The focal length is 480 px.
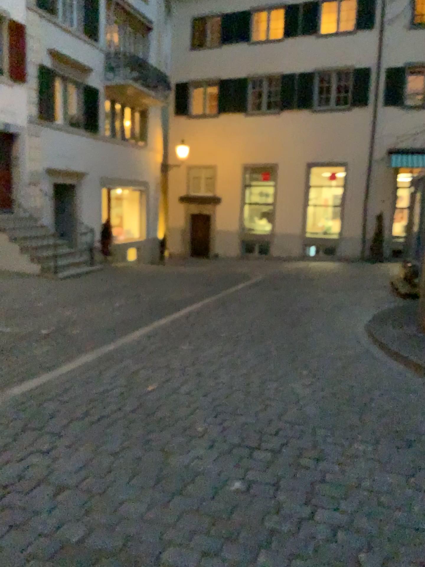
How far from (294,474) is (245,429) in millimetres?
585

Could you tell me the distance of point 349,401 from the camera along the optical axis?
3.72 metres

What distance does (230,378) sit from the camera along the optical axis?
414cm

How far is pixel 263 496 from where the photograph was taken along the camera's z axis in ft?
7.82

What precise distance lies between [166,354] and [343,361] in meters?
1.77

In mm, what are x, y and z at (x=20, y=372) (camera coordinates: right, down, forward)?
(-1639, 810, 4086)

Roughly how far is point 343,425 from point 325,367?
1281 millimetres

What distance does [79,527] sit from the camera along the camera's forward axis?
6.89 feet

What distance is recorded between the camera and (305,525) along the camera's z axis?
2.17 metres

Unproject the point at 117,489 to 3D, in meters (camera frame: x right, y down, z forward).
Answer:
(-0.47, 1.06, 2.40)

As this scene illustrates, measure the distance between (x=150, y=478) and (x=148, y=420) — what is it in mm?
732

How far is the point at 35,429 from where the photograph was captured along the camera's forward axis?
3027mm

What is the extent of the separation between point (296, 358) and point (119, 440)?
7.67ft

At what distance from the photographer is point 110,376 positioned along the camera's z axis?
409cm

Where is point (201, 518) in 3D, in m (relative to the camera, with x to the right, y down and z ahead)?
(-0.05, 1.10, 2.18)

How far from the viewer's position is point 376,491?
2473 mm

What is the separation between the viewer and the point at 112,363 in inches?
176
